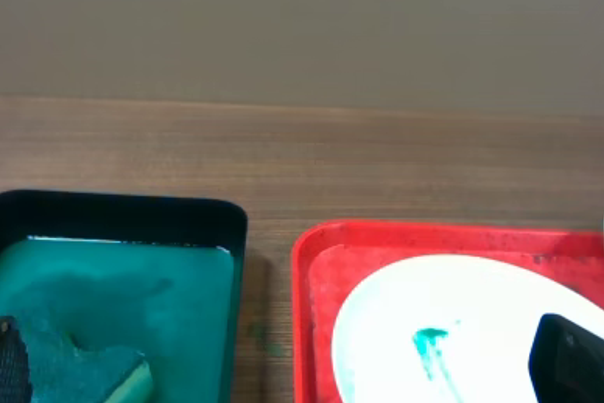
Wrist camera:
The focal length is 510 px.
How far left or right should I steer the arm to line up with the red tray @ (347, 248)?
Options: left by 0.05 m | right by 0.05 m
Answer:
right by 0.05 m
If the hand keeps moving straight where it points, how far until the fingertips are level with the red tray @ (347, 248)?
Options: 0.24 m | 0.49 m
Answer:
0.24 m
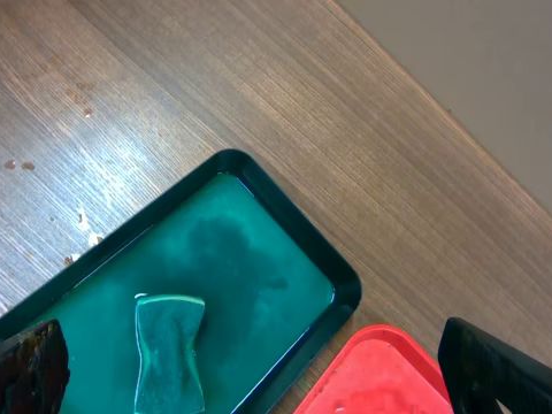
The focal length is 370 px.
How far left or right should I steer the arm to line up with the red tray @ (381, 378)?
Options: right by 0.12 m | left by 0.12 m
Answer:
right by 0.12 m
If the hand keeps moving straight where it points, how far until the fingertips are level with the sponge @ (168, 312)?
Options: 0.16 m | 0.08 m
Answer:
0.16 m
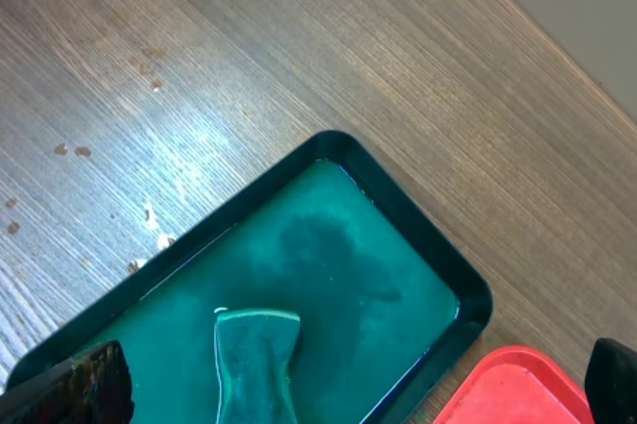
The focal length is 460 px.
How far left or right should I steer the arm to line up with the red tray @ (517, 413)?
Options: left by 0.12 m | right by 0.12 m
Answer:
right by 0.12 m
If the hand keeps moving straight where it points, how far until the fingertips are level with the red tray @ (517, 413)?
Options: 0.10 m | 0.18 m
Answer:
0.18 m
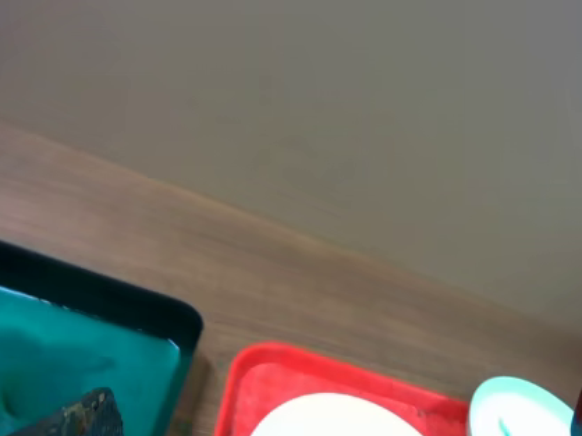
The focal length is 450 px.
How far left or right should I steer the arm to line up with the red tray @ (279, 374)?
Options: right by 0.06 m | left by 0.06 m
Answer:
left by 0.06 m
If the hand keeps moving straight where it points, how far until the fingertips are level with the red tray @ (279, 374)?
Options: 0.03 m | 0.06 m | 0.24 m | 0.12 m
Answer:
0.24 m
